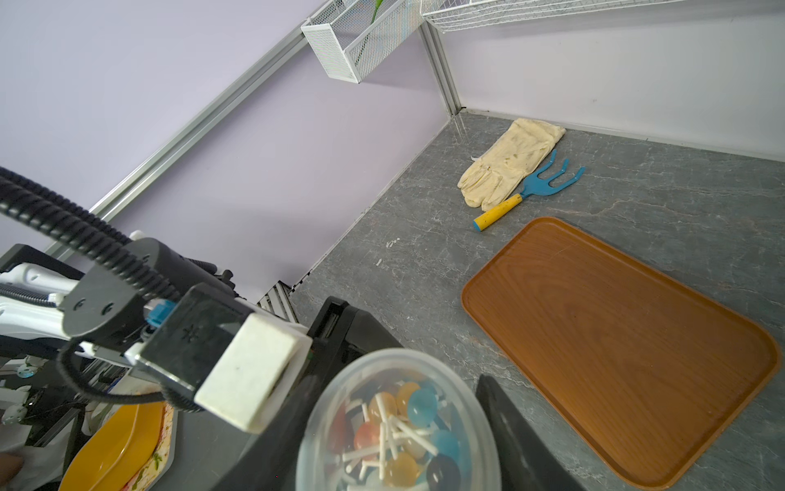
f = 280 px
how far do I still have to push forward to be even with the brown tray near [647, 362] 0.18 metres or so.
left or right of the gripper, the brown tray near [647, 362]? Hmm, right.
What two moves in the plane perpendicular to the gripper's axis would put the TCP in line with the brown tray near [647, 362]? Shift 0.30 metres to the right and 0.19 metres down.
